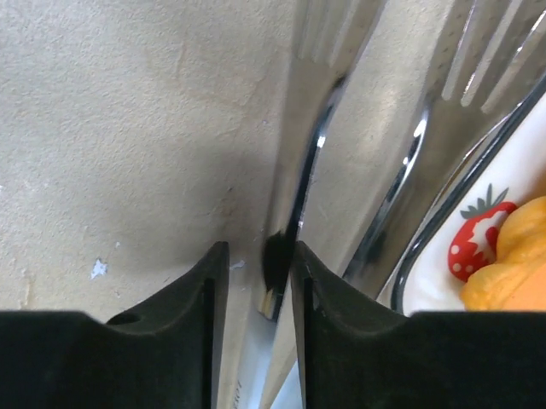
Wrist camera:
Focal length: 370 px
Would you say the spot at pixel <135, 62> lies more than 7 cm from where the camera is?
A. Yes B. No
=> A
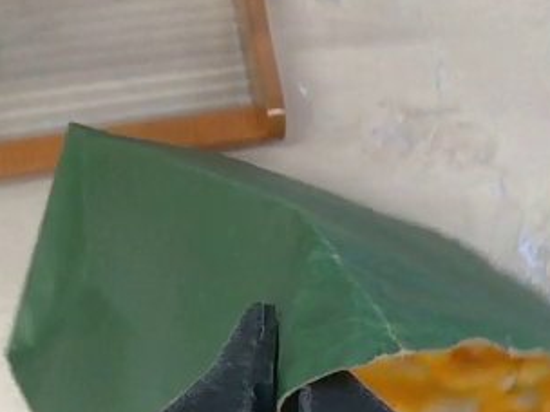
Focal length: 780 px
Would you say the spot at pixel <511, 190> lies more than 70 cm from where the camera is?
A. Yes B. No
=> B
